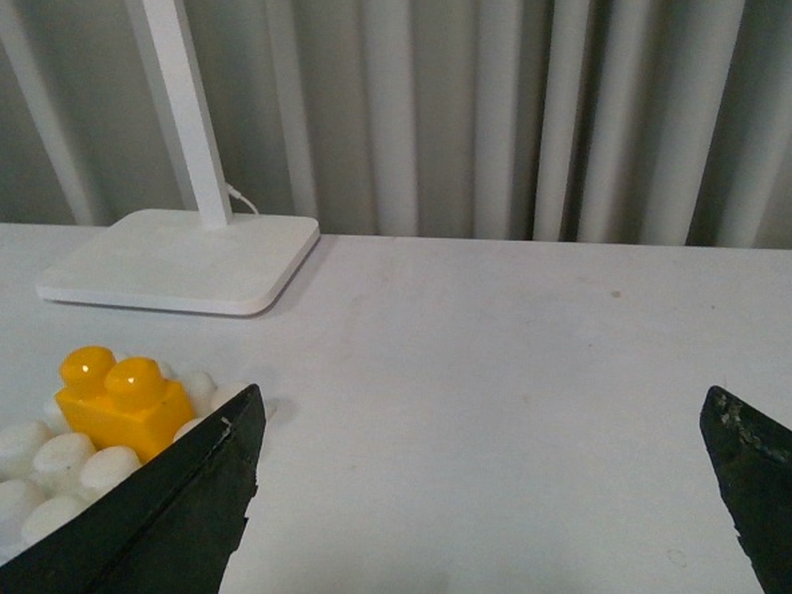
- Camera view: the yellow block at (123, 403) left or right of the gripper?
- Left
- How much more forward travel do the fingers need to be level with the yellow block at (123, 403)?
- 11.9cm
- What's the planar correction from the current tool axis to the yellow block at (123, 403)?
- Left 15.9cm; down 11.4cm
